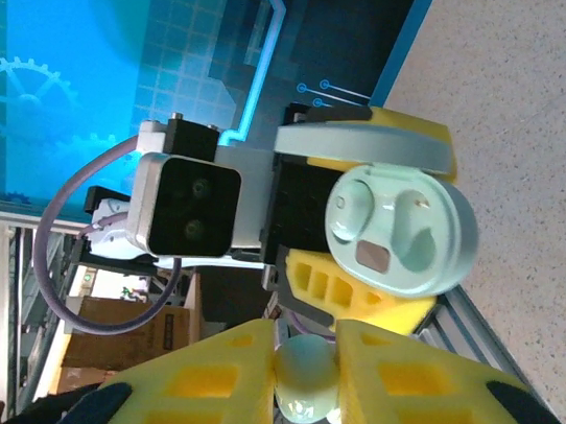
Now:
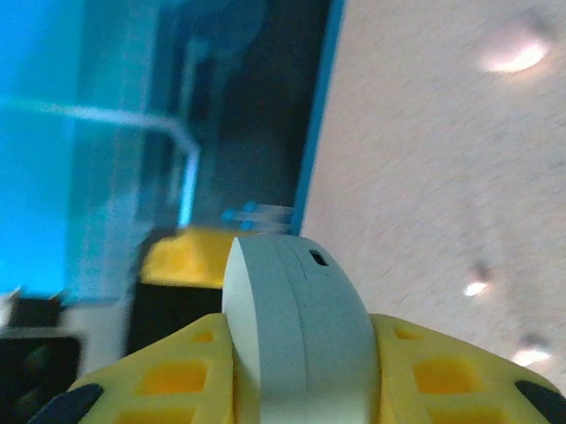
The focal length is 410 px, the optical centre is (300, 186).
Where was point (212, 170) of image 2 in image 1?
[295, 35]
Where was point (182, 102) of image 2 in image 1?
out of view
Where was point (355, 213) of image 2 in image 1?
[453, 110]
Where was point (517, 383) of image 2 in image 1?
on the gripper
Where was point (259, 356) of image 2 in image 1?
moved
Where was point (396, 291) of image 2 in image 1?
[486, 200]
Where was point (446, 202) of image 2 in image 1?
out of view
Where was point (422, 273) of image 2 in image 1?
[528, 187]
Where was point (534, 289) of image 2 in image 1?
out of view
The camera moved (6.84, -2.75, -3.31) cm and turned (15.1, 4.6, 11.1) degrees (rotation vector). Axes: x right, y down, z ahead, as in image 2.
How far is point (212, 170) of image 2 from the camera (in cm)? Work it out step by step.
Same point in image 1: (295, 35)
Lens distortion: small
Without the rotation = (295, 35) rotated by (-15.1, -4.6, -11.1) degrees = (246, 155)
Disparity in x = 246 - 212 = 34 px
Pixels from centre = 246 - 300 = -54 px
Depth = (focal length * move right - pixels from centre * move ahead) / disparity = (410 * 6.84 - (-54) * (-3.31)) / 34 = (2804.4 - 178.74) / 34 = 2625.66 / 34 = 77.2 cm
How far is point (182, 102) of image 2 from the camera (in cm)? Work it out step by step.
Same point in image 1: out of view, so can't triangulate
Depth by eye ≈ 72.3 cm
